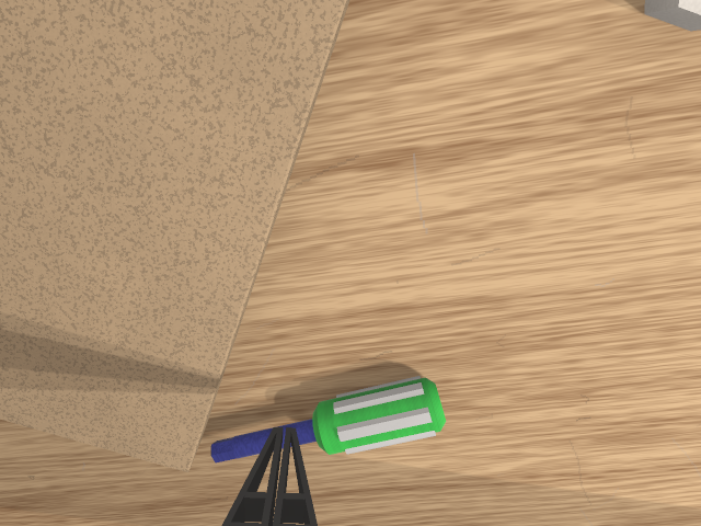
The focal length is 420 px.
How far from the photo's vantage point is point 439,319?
0.163 m

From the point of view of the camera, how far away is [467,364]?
6.76 inches

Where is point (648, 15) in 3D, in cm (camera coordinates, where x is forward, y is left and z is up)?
(12.4, -8.4, 7.0)

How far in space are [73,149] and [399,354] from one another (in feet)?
0.428

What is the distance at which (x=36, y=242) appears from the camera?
127 mm

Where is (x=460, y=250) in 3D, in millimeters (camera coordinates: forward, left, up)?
(152, -39, 4)

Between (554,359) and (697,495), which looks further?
(697,495)

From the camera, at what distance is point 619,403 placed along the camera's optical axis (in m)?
0.180

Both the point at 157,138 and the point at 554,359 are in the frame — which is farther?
the point at 554,359

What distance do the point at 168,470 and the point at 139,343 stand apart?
87 mm

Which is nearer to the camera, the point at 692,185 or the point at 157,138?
the point at 157,138

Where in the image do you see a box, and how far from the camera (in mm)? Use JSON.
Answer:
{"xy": [78, 202], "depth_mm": 122}

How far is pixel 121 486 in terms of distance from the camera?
198 millimetres

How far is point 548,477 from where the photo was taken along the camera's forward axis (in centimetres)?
19.7

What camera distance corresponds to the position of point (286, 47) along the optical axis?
107 mm

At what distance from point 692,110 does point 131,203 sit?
0.172m

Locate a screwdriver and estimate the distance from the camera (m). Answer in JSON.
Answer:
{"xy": [356, 421], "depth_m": 0.159}

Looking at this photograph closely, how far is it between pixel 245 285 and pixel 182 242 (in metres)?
0.023

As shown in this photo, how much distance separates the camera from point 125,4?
10.2 cm
